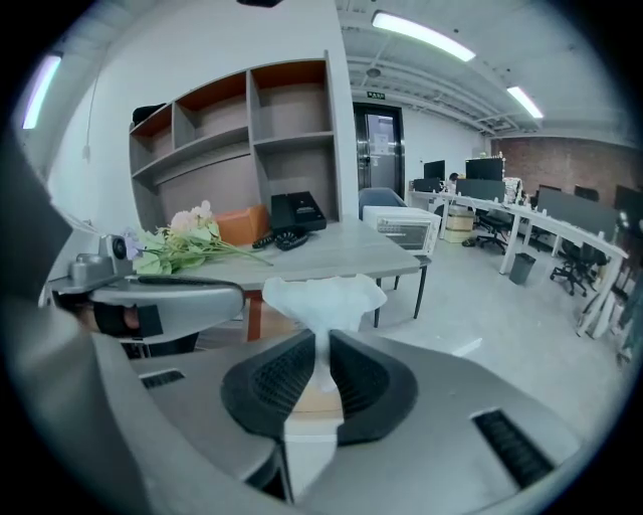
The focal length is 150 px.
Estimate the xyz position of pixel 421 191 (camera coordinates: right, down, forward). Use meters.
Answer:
(1.970, -1.216, 2.547)

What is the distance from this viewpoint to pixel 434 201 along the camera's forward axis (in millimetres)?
2892

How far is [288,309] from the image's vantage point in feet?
0.357

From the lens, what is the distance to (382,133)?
8.502 ft

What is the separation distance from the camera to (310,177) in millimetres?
544

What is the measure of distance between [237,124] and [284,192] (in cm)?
34.5

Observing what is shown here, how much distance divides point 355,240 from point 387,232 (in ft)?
1.904

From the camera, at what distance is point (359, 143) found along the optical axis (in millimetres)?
2691

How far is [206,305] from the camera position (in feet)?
0.266

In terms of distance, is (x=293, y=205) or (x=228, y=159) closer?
(x=293, y=205)

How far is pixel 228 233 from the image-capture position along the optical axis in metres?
0.330

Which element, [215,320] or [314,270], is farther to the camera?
[314,270]

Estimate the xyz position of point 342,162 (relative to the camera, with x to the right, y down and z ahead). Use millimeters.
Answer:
(76, -342, 516)

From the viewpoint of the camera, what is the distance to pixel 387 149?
2.726m

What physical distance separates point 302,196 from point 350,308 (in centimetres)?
38.6

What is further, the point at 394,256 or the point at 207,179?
the point at 207,179

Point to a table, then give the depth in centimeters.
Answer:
(342, 256), 23.7 centimeters

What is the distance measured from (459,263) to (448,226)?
88.3 cm
